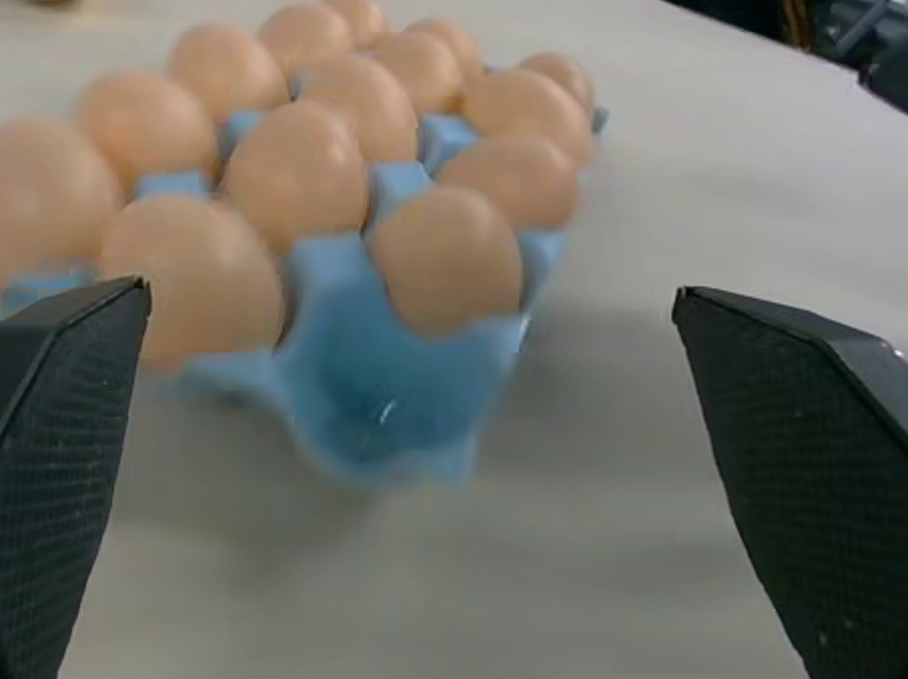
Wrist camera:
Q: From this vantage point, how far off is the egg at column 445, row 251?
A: It's roughly 7.5 inches from the lens.
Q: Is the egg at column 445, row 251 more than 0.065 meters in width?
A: No
